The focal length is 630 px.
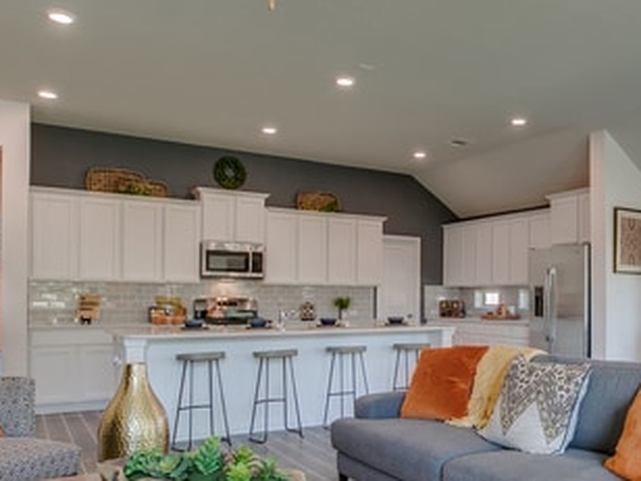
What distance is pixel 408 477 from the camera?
2889 mm

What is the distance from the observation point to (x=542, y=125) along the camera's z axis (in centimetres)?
652

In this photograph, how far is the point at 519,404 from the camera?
2.81 metres

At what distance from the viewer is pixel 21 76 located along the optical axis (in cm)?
597

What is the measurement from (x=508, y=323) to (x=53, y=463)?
6123 mm

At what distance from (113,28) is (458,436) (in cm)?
361

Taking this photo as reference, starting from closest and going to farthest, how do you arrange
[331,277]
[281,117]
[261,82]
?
[261,82], [281,117], [331,277]

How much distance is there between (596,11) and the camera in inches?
154

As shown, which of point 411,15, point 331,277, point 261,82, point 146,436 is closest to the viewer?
point 146,436

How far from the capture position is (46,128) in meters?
7.69

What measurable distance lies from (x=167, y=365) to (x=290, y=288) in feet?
10.8

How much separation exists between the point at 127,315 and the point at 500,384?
5540 mm

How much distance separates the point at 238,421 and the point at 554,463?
3.66 m

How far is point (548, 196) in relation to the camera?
300 inches

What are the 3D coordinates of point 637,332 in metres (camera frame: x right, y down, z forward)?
(3.55, 1.01, 6.49)

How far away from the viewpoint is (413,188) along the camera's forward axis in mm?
9595

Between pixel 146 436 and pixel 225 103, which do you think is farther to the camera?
pixel 225 103

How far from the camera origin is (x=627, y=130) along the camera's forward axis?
617cm

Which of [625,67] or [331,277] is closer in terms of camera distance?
[625,67]

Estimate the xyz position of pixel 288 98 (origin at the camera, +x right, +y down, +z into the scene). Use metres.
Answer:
(-0.24, -1.28, 6.19)

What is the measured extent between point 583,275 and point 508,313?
2.14 meters

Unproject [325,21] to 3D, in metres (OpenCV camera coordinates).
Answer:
(0.08, -1.43, 4.45)

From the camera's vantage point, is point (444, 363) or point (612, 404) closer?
point (612, 404)
